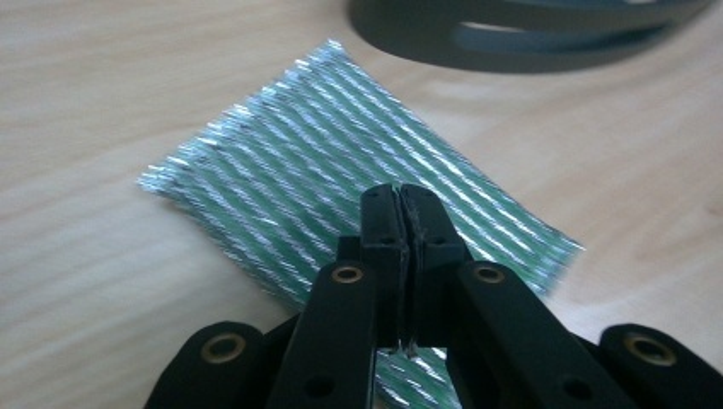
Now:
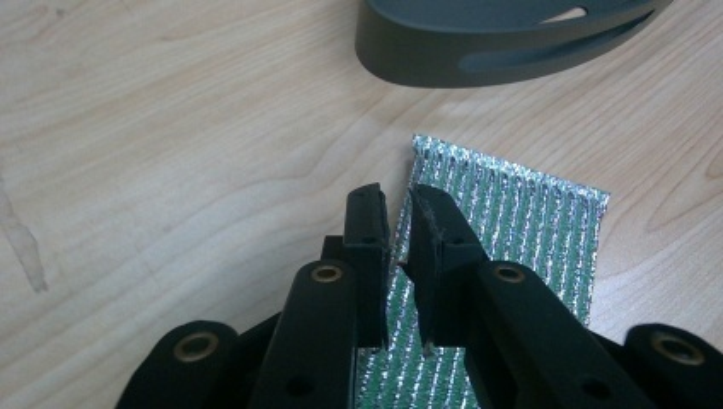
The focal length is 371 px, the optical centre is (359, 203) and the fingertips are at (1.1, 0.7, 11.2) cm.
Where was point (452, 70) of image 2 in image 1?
[445, 43]
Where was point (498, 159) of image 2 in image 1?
[481, 151]
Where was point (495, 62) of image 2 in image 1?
[495, 43]
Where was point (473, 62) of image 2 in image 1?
[469, 39]
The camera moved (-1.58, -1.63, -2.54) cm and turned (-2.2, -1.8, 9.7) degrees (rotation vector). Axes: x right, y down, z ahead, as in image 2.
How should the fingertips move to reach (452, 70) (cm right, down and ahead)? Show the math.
In image 1: (445, 43)
Lens distortion: small
Without the rotation = (445, 43) rotated by (2.2, 1.8, -9.7) degrees = (429, 11)
Disparity in y = 11 − 70 = -59 px
Pixels from centre = 11 − 203 = -192 px
Depth = (focal length × move down − pixels from centre × move ahead) / disparity = (371 × (-1.63) − (-192) × (-2.54)) / (-59) = (-604.73 − 487.68) / (-59) = -1092.41 / (-59) = 18.5 cm
Right of the camera = (x − centre x) × depth / focal length = (452 − 359) × 18.5 / 371 = 4.6 cm
Down from the camera = (y − centre y) × depth / focal length = (70 − 203) × 18.5 / 371 = -6.6 cm
Offset = (right, down, depth) − fingertips = (4.6, -6.6, 18.5) − (1.1, 0.7, 11.2) = (3.5, -7.3, 7.3) cm
Between the fingers? no
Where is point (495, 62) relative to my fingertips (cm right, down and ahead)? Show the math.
In image 1: (495, 43)
Lens distortion: small
Without the rotation = (495, 43) rotated by (2.2, 1.8, -9.7) degrees = (480, 2)
Disparity in y = 2 − 62 = -60 px
Pixels from centre = 2 − 203 = -201 px
Depth = (focal length × move down − pixels from centre × move ahead) / disparity = (371 × (-1.63) − (-201) × (-2.54)) / (-60) = (-604.73 − 510.54) / (-60) = -1115.27 / (-60) = 18.6 cm
Right of the camera = (x − centre x) × depth / focal length = (495 − 359) × 18.6 / 371 = 6.8 cm
Down from the camera = (y − centre y) × depth / focal length = (62 − 203) × 18.6 / 371 = -7.1 cm
Offset = (right, down, depth) − fingertips = (6.8, -7.1, 18.6) − (1.1, 0.7, 11.2) = (5.7, -7.8, 7.4) cm
Between the fingers? no
